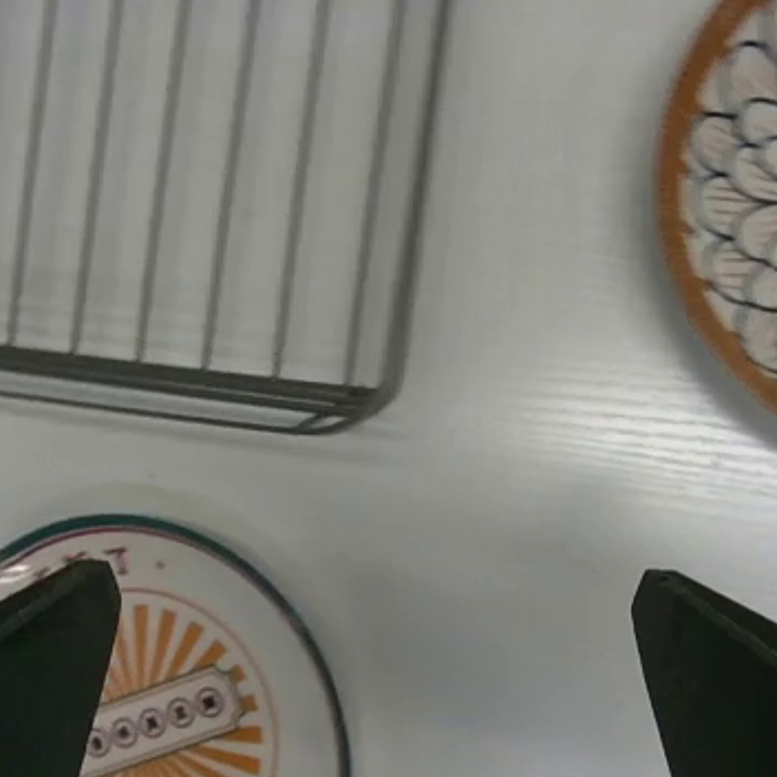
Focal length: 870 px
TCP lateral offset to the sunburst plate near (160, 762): Left by 9 cm.
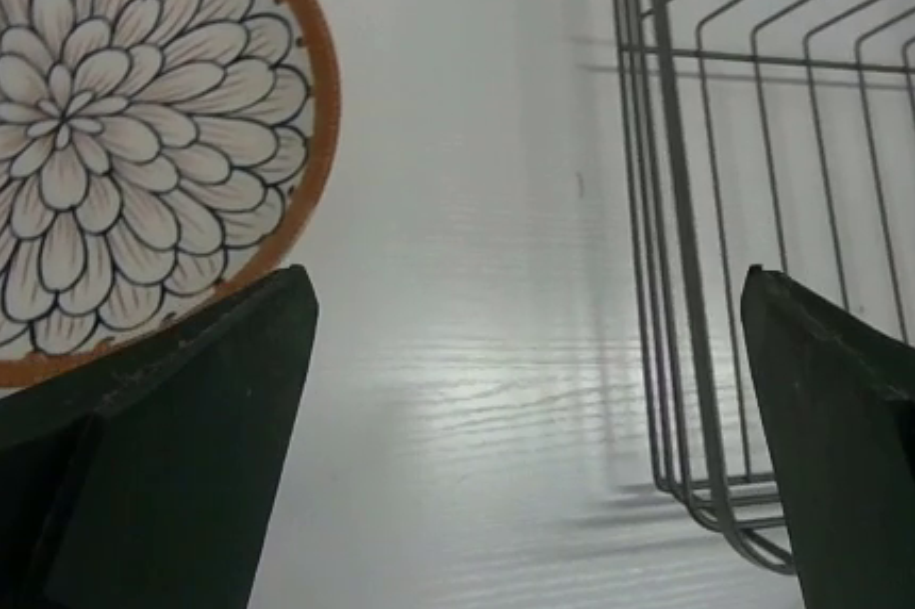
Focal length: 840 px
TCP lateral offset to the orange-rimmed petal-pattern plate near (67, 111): Left by 18 cm.
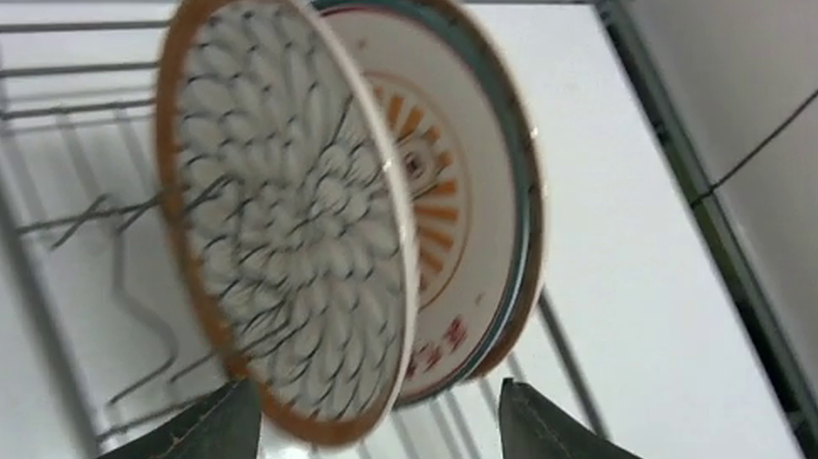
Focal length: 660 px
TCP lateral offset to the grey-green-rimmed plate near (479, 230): Right by 4 cm.
